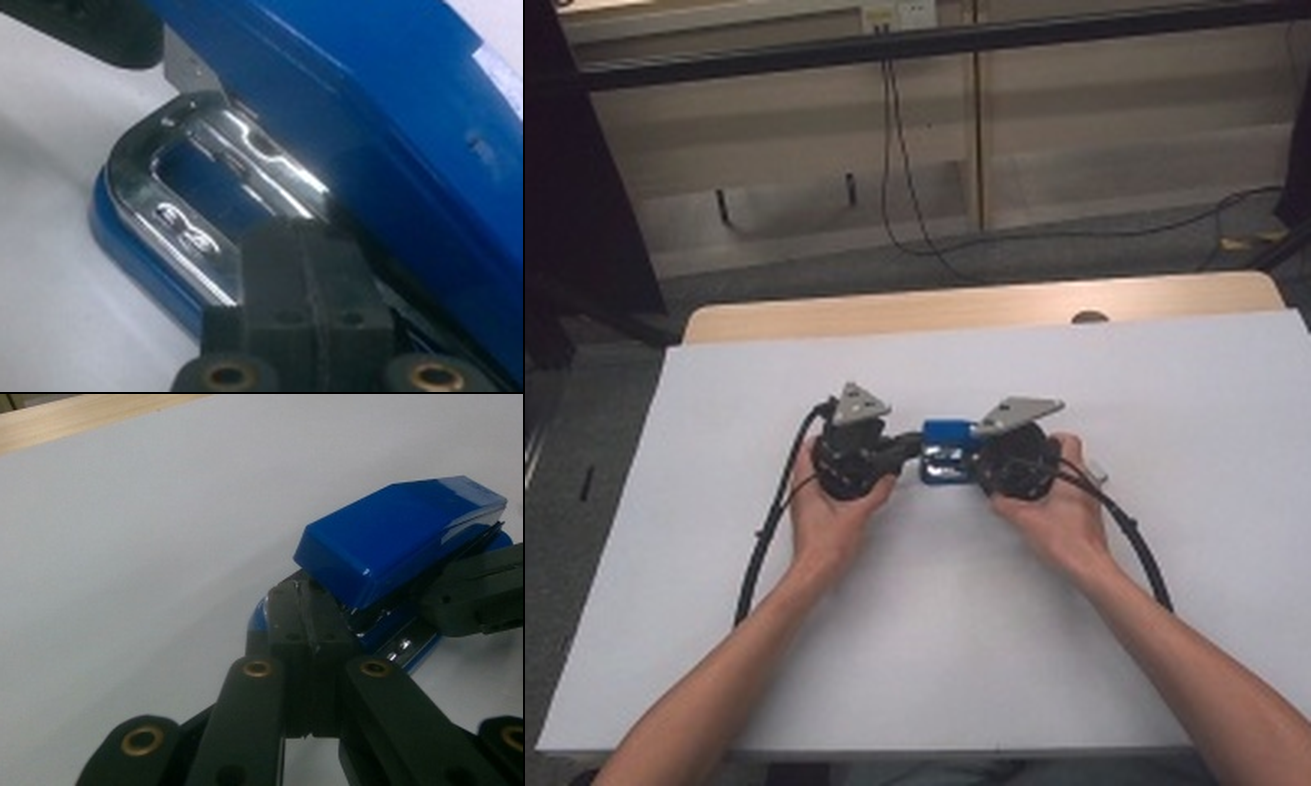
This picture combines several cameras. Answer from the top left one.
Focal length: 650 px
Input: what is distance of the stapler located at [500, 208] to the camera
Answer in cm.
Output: 8.1 centimetres.
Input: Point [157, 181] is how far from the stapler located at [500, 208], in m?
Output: 0.063 metres.
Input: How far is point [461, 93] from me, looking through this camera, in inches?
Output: 3.4 inches.
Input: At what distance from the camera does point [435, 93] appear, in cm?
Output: 8.5 centimetres.
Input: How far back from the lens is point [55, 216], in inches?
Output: 5.2 inches.
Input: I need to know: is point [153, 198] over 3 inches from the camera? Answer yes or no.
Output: Yes.
